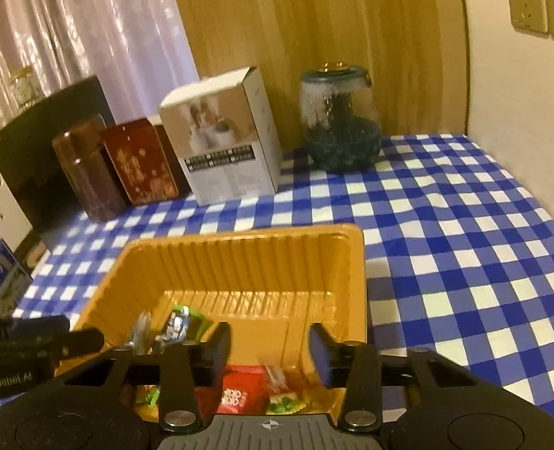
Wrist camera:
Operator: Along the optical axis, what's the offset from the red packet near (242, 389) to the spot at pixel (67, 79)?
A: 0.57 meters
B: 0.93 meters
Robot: B
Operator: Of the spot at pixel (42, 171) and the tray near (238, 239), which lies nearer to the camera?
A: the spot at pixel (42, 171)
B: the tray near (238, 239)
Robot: B
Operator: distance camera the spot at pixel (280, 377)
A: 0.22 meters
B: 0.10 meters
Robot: A
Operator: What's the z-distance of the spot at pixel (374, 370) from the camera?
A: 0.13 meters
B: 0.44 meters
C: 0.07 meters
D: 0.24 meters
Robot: C
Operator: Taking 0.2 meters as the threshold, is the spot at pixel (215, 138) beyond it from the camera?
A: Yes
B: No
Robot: A
